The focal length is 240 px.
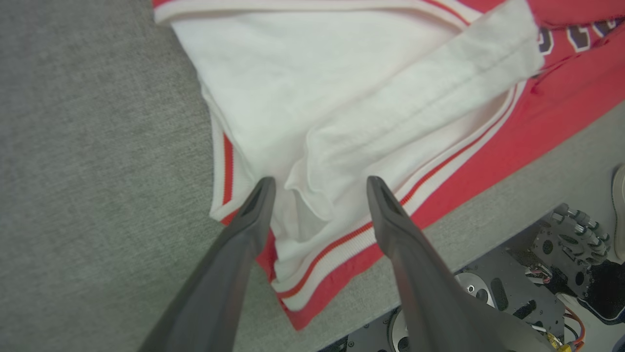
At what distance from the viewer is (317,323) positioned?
12.4 centimetres

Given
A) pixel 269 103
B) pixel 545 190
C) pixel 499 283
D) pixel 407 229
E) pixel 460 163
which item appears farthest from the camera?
pixel 499 283

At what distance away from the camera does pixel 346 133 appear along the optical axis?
3.84 inches

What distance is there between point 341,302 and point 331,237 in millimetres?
43

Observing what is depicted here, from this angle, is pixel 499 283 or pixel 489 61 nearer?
pixel 489 61

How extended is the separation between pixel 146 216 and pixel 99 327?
55 mm

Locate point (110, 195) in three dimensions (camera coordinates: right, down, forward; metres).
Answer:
(-0.083, 0.012, 0.095)

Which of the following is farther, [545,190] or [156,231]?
[545,190]

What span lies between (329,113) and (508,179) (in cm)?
12.4

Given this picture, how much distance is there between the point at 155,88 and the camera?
0.096 meters

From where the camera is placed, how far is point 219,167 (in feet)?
0.331

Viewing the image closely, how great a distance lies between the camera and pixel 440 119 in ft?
0.323

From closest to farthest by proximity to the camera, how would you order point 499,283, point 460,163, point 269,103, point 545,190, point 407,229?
1. point 407,229
2. point 269,103
3. point 460,163
4. point 545,190
5. point 499,283

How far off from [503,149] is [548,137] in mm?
39

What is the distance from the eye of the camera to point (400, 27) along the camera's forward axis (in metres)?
0.105

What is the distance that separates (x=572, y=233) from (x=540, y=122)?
42.7 centimetres

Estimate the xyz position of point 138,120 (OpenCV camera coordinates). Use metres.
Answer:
(-0.071, -0.019, 0.096)

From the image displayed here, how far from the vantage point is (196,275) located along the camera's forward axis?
0.062m

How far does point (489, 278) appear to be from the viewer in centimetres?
39.8

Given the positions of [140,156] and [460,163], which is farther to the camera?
[460,163]

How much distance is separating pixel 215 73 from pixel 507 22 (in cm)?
11.4

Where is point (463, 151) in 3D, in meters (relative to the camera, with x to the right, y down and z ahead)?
(0.075, -0.008, 0.117)

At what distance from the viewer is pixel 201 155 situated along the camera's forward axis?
0.102 m
